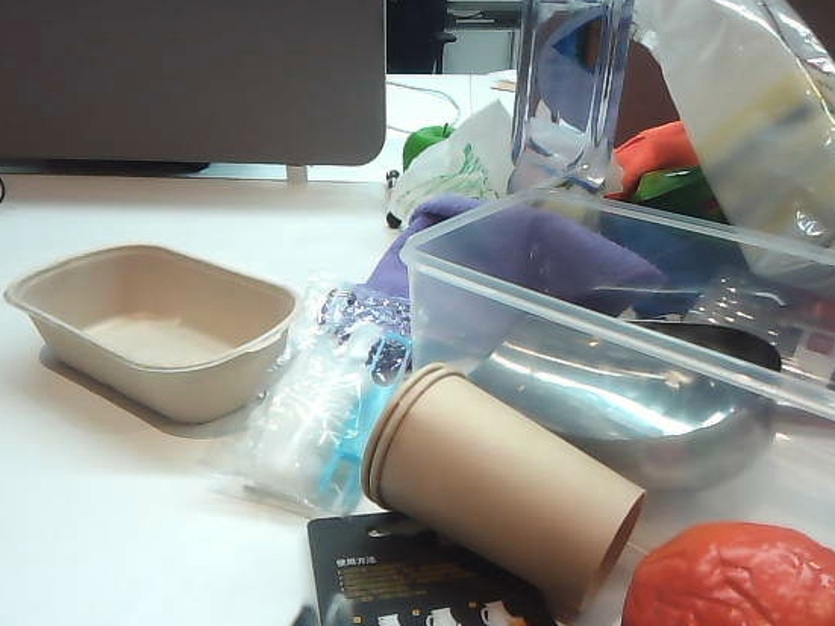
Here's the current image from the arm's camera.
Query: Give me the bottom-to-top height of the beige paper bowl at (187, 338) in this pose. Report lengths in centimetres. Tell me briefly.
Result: The beige paper bowl at (187, 338) stands 4.9 cm high.
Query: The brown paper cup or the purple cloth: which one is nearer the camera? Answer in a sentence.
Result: Between the brown paper cup and the purple cloth, the one that comes first in depth is the brown paper cup.
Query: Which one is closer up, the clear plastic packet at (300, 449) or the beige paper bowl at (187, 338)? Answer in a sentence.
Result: Weighing the clear plastic packet at (300, 449) against the beige paper bowl at (187, 338) for camera distance, the nearer is the clear plastic packet.
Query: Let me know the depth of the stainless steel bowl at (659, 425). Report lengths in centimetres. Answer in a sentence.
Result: The stainless steel bowl at (659, 425) is at a depth of 27.0 cm.
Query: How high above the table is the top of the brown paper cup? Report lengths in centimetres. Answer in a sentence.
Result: Measured up from the table, the highest point of the brown paper cup is at 7.1 cm.
